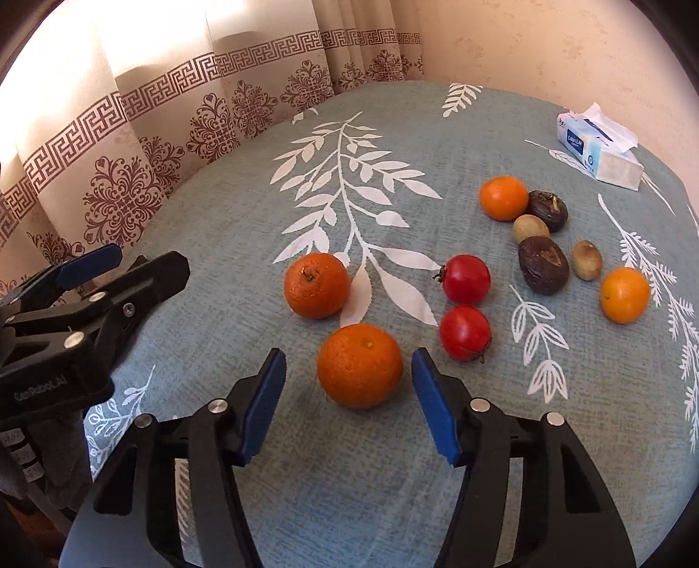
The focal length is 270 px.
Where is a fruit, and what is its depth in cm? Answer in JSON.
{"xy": [360, 361], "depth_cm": 10.6}
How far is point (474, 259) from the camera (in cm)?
13.8
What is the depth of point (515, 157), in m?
0.233
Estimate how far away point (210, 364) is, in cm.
14.8
